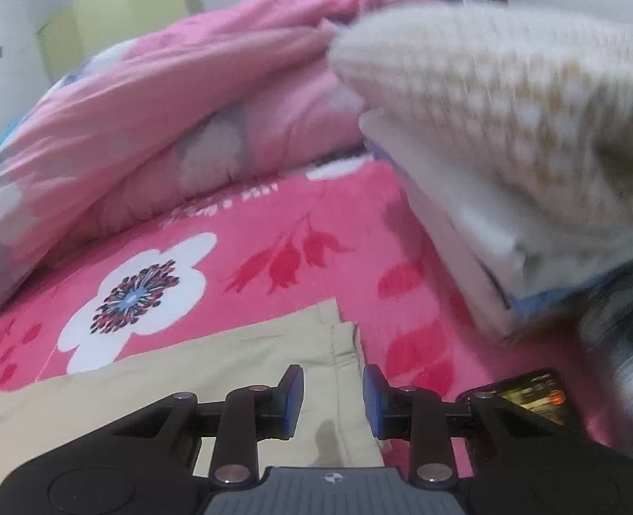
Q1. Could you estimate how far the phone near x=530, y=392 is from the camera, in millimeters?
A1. It's about 175 millimeters away.

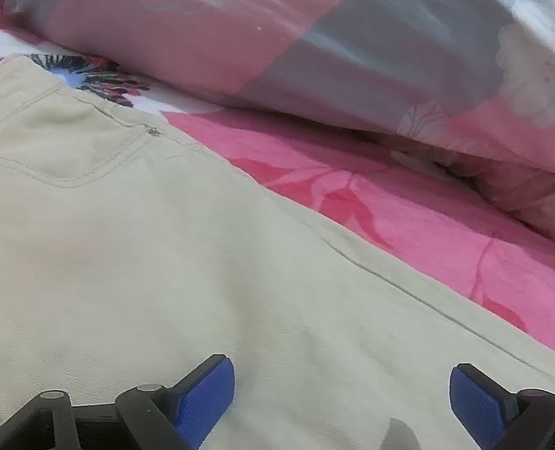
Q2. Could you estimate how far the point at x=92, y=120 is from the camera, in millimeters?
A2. It's about 237 millimeters away.

